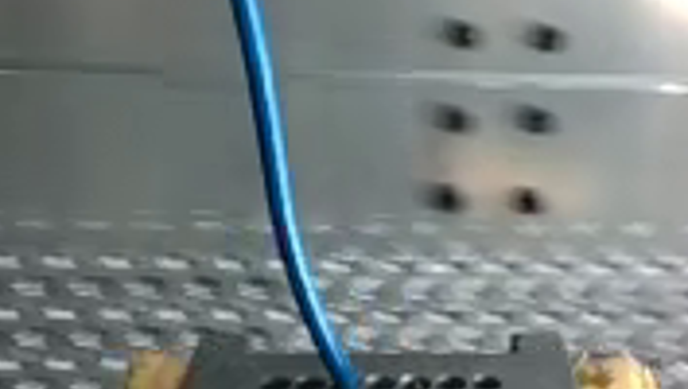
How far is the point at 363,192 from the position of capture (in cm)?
42.3

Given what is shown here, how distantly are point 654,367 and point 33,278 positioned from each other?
237mm

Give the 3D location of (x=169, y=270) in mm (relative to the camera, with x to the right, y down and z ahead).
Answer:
(-64, 28, 426)

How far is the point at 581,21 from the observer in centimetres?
41.2

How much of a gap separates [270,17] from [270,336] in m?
0.118

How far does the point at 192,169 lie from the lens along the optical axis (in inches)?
16.41

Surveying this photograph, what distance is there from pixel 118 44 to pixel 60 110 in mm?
31

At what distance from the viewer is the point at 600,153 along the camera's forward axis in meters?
0.425

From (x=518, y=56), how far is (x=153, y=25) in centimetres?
12.8

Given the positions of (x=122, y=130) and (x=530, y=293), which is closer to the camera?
(x=122, y=130)

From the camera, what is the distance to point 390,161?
1.380ft

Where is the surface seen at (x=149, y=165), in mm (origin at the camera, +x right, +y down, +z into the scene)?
(-69, -10, 415)

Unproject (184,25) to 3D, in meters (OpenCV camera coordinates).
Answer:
(-0.054, -0.058, 0.403)

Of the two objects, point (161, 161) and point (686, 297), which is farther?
point (686, 297)

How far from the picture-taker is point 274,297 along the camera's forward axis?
0.431 metres

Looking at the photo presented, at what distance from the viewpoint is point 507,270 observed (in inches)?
17.12

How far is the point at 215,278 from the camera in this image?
428mm

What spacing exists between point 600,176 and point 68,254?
195 mm

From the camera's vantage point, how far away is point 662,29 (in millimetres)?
414

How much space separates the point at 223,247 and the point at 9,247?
0.248 feet

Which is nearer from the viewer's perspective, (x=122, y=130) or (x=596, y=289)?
(x=122, y=130)
